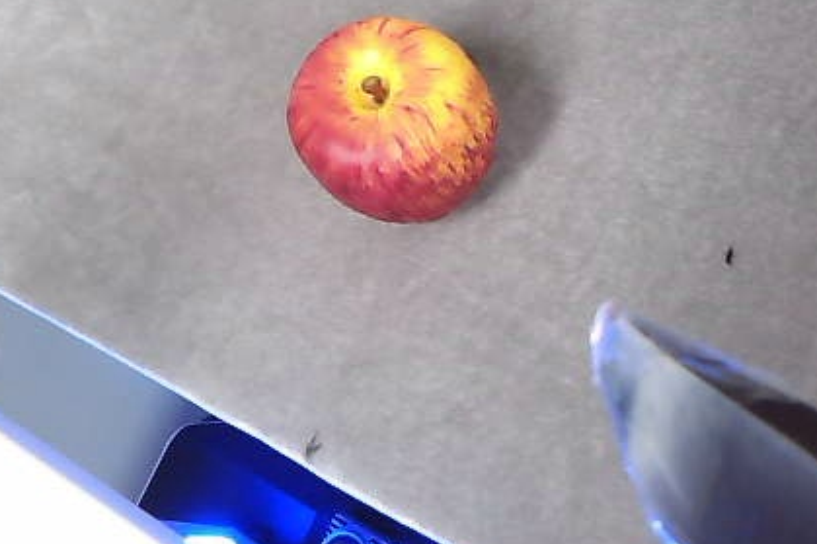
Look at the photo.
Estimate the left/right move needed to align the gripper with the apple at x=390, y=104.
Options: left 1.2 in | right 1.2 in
right 1.2 in

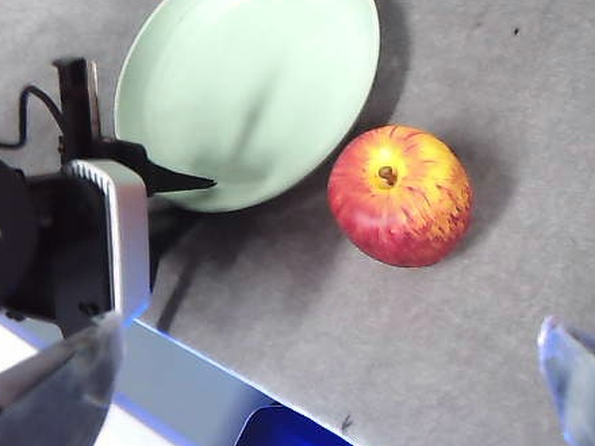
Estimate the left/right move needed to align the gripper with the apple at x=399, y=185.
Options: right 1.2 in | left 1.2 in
right 1.2 in

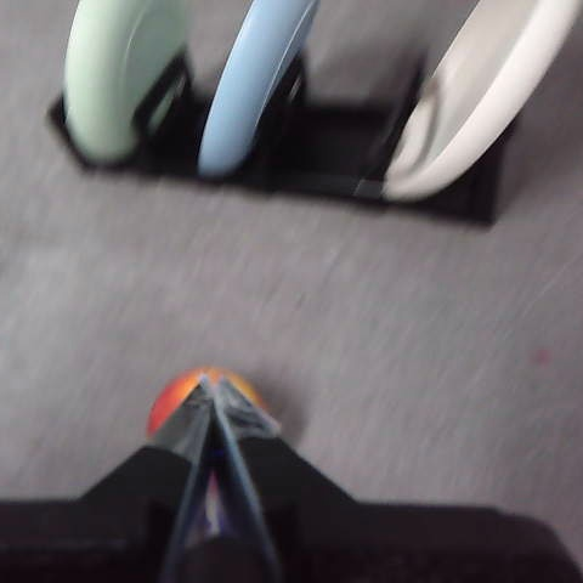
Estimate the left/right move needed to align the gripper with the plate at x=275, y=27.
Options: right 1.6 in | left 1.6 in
right 1.6 in

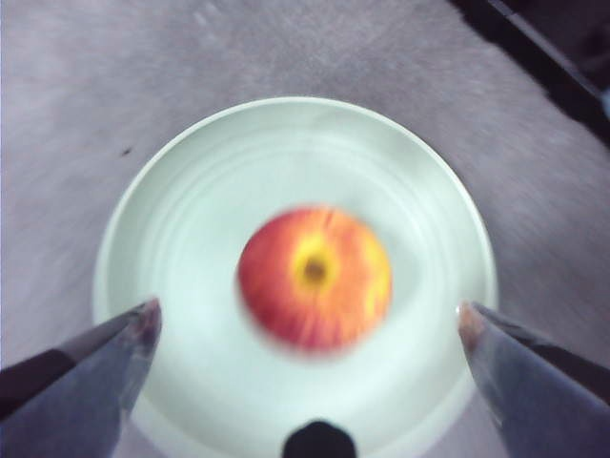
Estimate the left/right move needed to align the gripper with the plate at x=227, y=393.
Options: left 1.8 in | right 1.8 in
left 1.8 in

